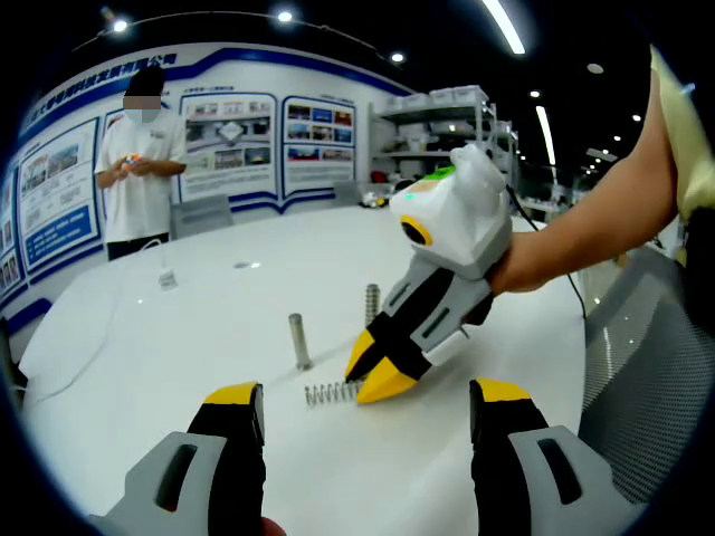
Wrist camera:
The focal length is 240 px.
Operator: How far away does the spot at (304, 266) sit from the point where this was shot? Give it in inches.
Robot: about 18.3 inches
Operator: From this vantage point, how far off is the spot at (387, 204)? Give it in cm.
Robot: about 132.7 centimeters
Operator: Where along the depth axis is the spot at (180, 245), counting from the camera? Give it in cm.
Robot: about 67.5 centimeters
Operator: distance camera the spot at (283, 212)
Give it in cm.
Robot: about 227.6 centimeters
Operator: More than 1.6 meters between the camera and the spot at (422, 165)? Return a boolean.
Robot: true
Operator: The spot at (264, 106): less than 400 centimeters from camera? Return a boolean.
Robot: true
